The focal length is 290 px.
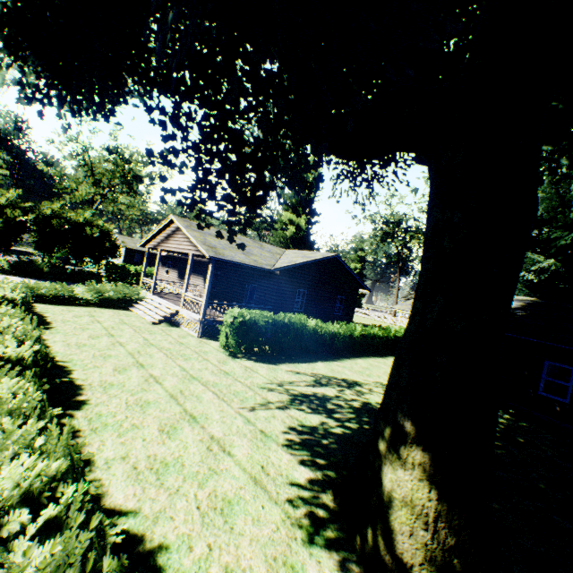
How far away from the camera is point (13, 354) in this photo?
257 inches

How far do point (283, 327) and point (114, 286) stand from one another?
40.5 feet

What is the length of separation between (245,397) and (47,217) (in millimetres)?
28837

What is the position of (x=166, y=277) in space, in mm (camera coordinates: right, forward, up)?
(-13102, 31406, 932)

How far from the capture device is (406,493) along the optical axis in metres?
4.11

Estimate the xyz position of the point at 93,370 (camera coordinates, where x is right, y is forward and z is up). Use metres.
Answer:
(-6.18, 9.18, -2.68)

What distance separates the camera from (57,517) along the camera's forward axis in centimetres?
299

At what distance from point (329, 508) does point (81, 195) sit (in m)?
49.7

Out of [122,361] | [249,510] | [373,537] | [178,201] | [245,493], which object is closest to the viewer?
[373,537]

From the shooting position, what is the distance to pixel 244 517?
4773 millimetres

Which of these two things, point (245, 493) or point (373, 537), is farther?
point (245, 493)

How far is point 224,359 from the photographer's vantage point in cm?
1284

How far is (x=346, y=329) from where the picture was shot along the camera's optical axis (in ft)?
61.6

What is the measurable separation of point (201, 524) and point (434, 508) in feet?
11.4

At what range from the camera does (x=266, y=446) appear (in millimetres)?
6883

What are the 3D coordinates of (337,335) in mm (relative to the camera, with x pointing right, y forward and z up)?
(3200, 18125, -3087)

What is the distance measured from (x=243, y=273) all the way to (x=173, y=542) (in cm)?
1828

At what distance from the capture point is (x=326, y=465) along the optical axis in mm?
6605

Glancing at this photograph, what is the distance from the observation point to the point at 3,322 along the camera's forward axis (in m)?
7.97

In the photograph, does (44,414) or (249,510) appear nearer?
(249,510)

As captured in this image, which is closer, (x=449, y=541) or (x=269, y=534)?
(x=449, y=541)

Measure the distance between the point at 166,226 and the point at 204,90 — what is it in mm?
12682

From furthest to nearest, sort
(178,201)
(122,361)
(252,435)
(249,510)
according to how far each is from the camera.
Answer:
(122,361)
(252,435)
(178,201)
(249,510)
